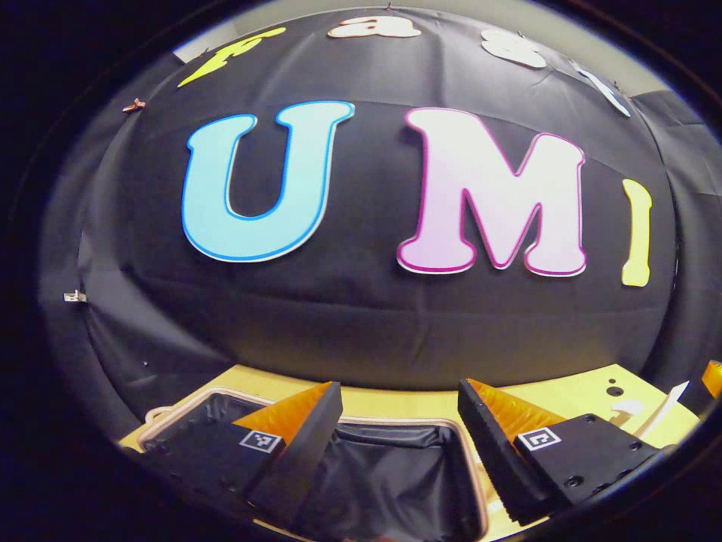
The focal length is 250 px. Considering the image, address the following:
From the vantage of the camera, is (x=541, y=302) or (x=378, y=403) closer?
(x=541, y=302)

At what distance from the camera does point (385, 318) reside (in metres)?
0.382

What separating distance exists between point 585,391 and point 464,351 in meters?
0.392

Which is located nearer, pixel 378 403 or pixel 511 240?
pixel 511 240

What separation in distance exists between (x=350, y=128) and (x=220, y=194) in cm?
24.1

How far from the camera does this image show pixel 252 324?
17.11 inches

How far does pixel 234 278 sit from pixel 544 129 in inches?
25.10

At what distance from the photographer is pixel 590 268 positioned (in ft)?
1.019

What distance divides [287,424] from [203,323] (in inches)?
19.95

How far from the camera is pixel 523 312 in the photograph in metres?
0.352

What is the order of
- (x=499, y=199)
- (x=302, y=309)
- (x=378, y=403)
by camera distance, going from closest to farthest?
(x=499, y=199), (x=302, y=309), (x=378, y=403)

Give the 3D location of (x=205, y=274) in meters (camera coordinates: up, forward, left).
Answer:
(-0.005, 0.391, 0.297)

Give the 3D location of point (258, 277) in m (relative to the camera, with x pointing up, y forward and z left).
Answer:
(-0.011, 0.378, 0.171)

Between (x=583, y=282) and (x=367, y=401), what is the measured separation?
52.9 cm

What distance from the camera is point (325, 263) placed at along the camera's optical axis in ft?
1.183

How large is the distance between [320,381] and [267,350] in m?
0.144

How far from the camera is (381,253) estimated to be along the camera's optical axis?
34.8cm

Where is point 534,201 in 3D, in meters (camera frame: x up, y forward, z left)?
(0.132, 0.302, -0.270)

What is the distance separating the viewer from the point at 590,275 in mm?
313

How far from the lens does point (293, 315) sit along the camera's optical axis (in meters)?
0.402

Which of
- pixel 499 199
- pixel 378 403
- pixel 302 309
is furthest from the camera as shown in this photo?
pixel 378 403

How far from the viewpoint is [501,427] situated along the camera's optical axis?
6.9 centimetres
